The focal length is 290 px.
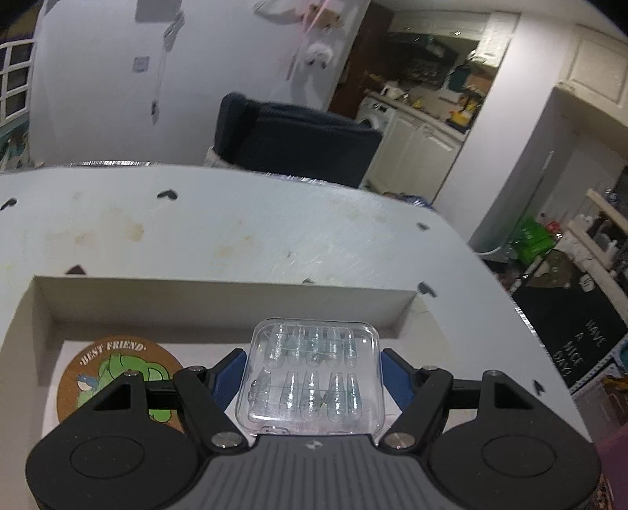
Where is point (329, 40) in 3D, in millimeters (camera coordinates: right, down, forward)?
(53, -797, 700)

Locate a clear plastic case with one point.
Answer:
(312, 379)

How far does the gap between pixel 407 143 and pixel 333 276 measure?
2119mm

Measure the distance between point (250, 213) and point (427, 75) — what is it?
2.985m

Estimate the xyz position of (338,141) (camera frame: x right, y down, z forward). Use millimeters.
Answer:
(53, -310, 572)

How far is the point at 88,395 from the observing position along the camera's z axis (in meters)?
0.132

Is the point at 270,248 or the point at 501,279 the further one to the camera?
the point at 501,279

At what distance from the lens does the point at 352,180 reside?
25.98 inches

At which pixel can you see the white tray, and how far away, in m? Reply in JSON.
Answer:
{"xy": [220, 302], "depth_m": 0.196}

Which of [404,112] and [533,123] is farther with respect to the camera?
[404,112]

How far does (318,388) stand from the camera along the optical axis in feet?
0.405

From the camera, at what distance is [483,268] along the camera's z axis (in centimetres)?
46.0

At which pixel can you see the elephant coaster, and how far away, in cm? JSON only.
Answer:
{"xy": [84, 367], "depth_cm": 14.3}

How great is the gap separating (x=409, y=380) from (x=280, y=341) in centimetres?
6.4

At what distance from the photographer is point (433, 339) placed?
8.97 inches

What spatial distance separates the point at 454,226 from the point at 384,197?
132.4 centimetres

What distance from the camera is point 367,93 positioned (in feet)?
8.015

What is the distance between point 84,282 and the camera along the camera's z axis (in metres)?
0.149

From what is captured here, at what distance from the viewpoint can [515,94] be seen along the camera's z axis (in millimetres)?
1067
